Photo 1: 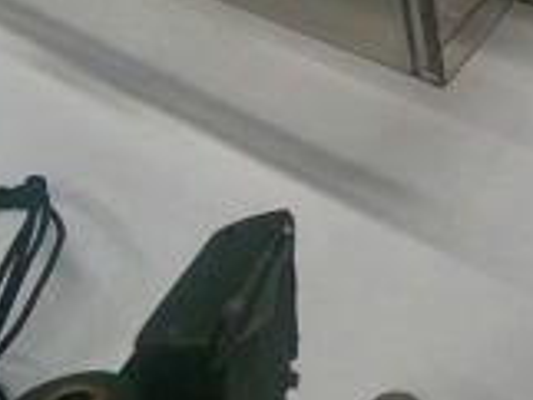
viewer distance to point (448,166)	17.7cm
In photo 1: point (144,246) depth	18.6cm
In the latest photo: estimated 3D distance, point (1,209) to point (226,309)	14.2cm
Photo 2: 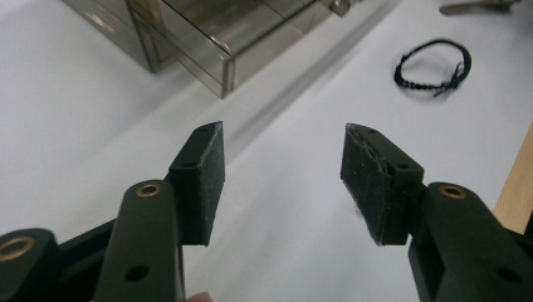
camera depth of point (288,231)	15.4cm
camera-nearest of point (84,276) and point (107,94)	point (84,276)
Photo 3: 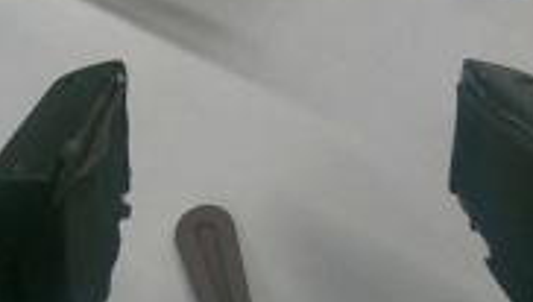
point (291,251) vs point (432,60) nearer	point (291,251)
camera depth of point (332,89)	16.2cm
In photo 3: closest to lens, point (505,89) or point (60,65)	point (505,89)
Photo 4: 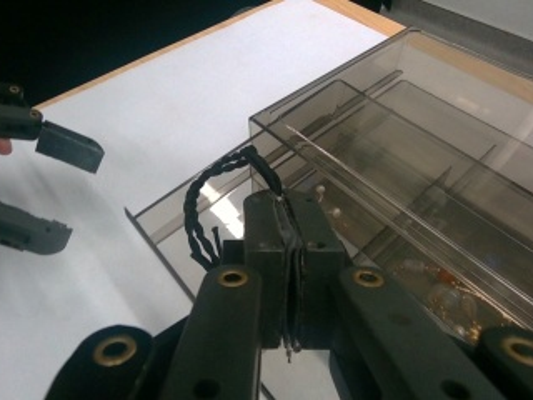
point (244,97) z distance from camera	34.9cm
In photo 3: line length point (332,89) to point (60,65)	7.3cm
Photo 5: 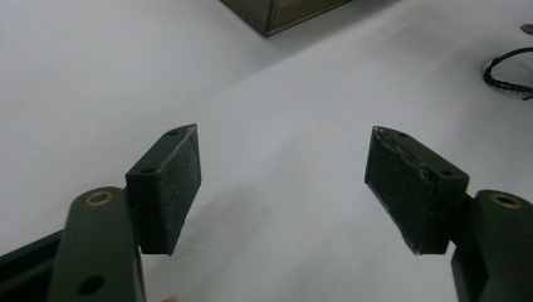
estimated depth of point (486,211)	6.4cm
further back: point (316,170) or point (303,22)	point (303,22)
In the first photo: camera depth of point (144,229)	18.9cm
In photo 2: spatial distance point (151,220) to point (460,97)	24.7cm
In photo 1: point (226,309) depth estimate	7.7cm
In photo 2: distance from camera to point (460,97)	21.8cm
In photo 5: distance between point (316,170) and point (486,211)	9.3cm
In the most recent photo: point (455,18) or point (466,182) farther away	point (455,18)
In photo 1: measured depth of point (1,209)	20.4cm
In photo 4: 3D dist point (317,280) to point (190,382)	3.8cm
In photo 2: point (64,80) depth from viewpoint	18.6cm
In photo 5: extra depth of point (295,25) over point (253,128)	6.0cm
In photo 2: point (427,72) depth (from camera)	22.7cm
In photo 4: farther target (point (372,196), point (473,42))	point (473,42)
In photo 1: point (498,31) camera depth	20.4cm
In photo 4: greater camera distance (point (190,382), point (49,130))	point (49,130)
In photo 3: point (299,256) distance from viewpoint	14.2cm
